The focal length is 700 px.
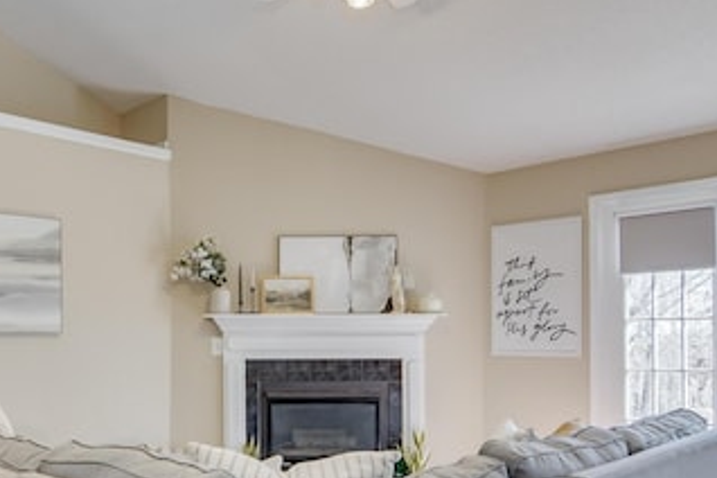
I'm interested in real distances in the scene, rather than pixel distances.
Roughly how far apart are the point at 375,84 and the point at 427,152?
1067 millimetres

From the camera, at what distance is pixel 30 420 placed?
4.16m

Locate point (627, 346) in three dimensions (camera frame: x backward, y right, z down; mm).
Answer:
(-5103, 1811, 758)

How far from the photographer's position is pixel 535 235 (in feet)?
18.2

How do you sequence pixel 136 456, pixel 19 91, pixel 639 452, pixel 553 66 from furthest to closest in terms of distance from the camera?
pixel 19 91 → pixel 553 66 → pixel 639 452 → pixel 136 456

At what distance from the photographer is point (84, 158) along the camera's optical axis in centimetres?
468

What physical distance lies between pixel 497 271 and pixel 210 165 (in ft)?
7.76

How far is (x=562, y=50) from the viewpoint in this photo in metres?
4.04

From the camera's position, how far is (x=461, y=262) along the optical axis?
18.8 ft

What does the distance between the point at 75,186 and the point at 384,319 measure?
238 cm

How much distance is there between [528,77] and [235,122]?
2.10 m

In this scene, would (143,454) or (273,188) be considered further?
(273,188)

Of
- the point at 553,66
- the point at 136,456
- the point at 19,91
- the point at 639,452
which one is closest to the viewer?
the point at 136,456

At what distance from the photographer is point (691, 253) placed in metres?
4.88

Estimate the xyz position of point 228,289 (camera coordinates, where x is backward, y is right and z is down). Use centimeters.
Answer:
(-511, -96, 38)

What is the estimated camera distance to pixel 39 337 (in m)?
4.29

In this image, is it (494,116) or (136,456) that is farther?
(494,116)

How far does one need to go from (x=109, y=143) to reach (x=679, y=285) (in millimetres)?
3908

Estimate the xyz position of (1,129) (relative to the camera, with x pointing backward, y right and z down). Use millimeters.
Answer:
(-4250, -2239, -690)

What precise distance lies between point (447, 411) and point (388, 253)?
130cm

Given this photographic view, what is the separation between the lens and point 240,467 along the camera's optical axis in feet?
6.18

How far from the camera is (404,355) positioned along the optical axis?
531 cm

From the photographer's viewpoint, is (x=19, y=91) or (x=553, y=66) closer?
(x=553, y=66)
